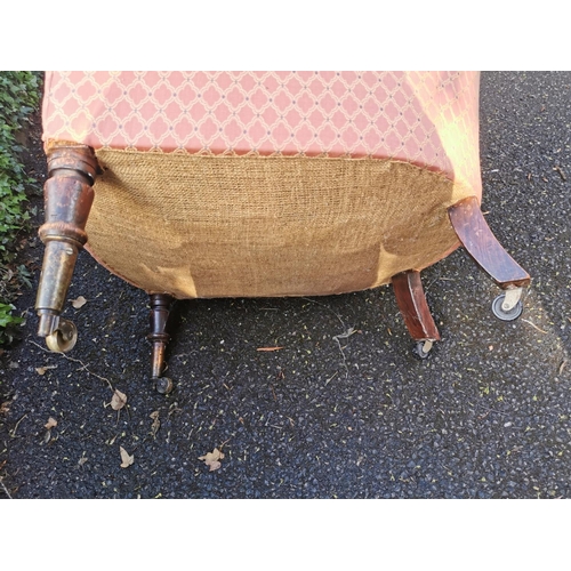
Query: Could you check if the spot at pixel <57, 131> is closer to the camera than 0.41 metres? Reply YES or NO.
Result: NO.
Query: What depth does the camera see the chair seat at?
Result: 1.0 metres.
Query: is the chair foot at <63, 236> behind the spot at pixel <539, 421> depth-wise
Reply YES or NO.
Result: NO.
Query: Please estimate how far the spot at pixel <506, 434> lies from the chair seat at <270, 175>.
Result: 0.7 metres.
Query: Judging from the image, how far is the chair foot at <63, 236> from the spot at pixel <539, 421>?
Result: 1.0 metres.
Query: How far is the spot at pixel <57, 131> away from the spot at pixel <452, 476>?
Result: 0.9 metres.
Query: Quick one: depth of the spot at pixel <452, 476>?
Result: 1.4 metres.
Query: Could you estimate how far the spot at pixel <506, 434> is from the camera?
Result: 1.5 metres.
